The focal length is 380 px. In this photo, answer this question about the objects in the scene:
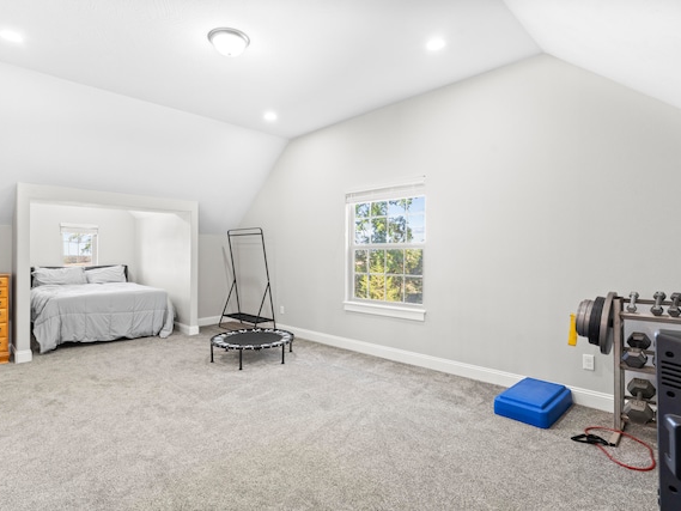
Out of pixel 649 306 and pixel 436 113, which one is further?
pixel 436 113

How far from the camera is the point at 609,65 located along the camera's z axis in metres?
2.73

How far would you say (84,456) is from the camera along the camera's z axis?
2.26 meters

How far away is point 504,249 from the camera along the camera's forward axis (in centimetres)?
356

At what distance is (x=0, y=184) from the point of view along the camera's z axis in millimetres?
4214

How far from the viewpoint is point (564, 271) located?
3235mm

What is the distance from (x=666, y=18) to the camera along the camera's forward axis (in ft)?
6.17

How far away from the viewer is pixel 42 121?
3.85 metres

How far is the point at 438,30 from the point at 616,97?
1434mm

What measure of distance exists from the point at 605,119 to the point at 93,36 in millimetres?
4005

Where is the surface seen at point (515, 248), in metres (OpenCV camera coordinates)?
(1.56, -0.06, 3.50)

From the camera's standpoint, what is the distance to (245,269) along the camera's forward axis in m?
6.35

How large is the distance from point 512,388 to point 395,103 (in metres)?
3.14

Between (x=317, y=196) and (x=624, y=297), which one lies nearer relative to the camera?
(x=624, y=297)

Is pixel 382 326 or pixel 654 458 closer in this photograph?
pixel 654 458

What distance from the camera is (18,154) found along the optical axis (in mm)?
4010

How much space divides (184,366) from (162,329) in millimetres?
1814

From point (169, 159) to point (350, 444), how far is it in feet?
13.8

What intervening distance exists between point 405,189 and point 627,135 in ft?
6.53

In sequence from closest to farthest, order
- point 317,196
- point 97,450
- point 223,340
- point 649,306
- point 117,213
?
point 97,450 → point 649,306 → point 223,340 → point 317,196 → point 117,213

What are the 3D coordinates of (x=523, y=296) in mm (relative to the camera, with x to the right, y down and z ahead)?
(1612, 359, 3445)

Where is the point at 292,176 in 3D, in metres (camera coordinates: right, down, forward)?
(-0.71, -1.15, 5.57)

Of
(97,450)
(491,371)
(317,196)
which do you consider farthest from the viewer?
(317,196)
